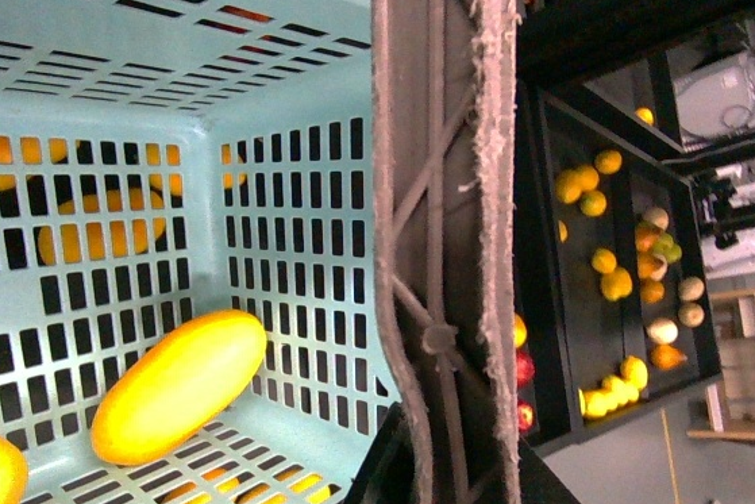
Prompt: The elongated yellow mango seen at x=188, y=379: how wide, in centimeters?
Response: 5 centimeters

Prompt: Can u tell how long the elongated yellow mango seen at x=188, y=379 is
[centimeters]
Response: 12 centimeters

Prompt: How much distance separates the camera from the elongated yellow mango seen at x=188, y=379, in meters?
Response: 0.31 meters

